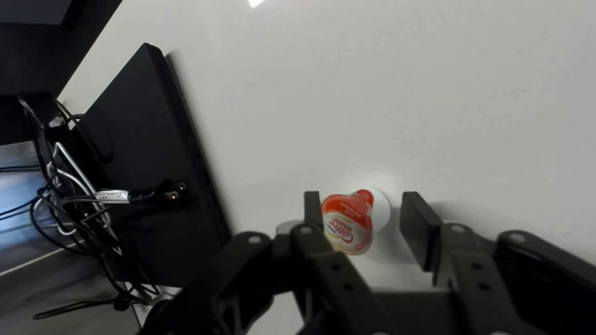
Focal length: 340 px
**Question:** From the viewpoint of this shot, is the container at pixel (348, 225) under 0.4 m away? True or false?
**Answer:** true

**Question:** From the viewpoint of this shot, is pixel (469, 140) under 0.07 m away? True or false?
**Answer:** false

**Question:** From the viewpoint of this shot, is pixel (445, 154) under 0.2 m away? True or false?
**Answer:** true

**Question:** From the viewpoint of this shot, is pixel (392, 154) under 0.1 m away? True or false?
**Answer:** false

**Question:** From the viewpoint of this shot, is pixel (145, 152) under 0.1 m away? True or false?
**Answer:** false

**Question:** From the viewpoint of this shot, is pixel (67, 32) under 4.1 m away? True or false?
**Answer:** true

